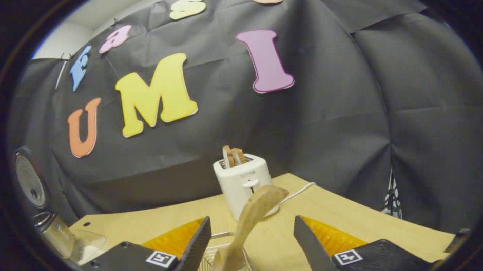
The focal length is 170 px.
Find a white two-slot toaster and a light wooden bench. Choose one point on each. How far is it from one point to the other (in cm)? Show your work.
White two-slot toaster: at (241, 183), depth ≈ 37.9 cm
Light wooden bench: at (138, 229), depth ≈ 43.6 cm
Difference across the image ≈ 42.2 cm
Depth difference = 43.6 − 37.9 = 5.7 cm
Distance = √(difference across the image² + depth difference²) = √(42.2² + 5.7²) = 42.6 cm
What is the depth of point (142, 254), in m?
0.06
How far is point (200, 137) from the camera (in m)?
0.57
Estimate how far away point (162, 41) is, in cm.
50.7
